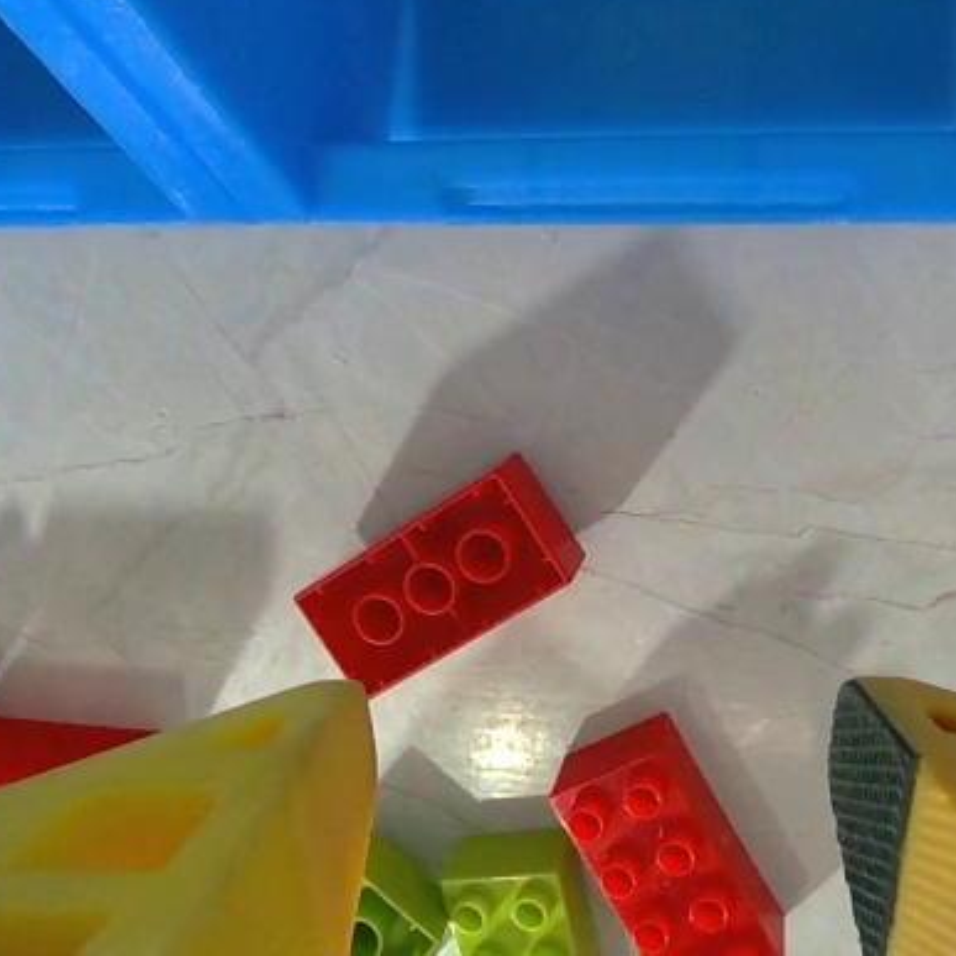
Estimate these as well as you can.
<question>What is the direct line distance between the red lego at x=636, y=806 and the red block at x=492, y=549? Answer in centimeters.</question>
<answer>around 7.0 cm</answer>
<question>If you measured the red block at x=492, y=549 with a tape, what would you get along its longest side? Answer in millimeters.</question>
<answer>around 67 mm</answer>
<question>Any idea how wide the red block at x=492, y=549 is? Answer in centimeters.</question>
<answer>around 3.1 cm</answer>
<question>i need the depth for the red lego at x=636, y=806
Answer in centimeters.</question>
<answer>around 23.0 cm</answer>
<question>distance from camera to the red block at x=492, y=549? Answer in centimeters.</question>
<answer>around 23.2 cm</answer>
